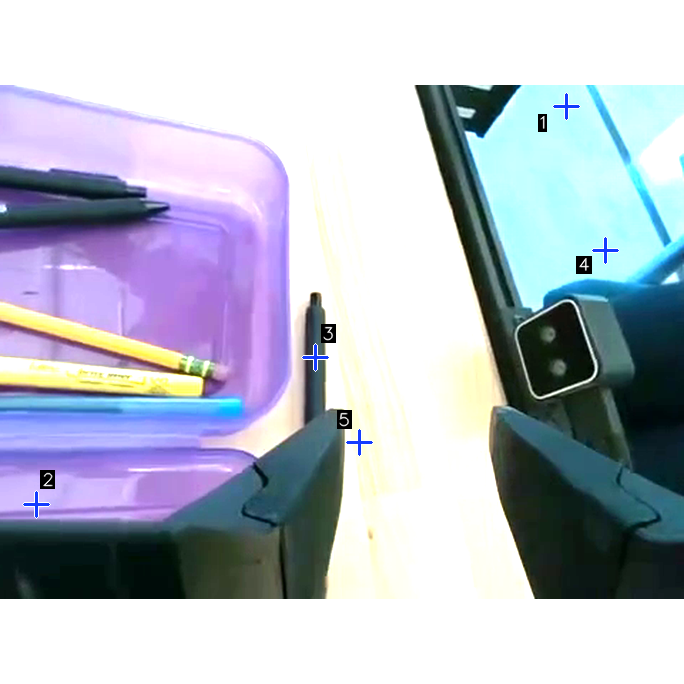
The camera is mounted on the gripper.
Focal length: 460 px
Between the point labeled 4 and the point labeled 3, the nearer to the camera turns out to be the point labeled 3.
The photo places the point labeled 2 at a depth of 16.9 cm.
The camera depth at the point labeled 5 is 21.9 cm.
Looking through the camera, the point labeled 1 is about 214.0 cm away.
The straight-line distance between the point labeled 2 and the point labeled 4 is 203.6 cm.
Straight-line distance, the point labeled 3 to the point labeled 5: 4.6 cm.
